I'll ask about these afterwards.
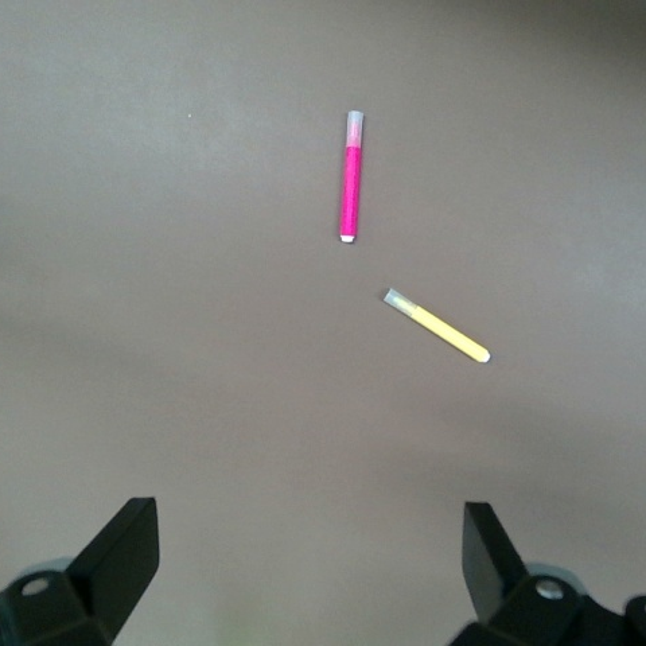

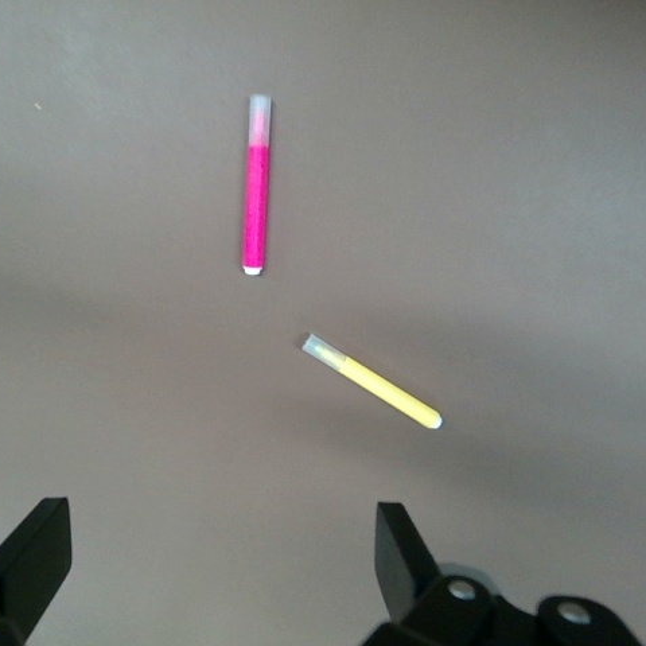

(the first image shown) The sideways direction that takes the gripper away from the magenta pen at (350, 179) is left.
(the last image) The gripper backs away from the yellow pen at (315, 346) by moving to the left.
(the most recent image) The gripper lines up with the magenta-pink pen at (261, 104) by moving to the right.
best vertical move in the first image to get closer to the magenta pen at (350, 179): up
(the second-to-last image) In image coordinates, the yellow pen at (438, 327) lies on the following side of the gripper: right.
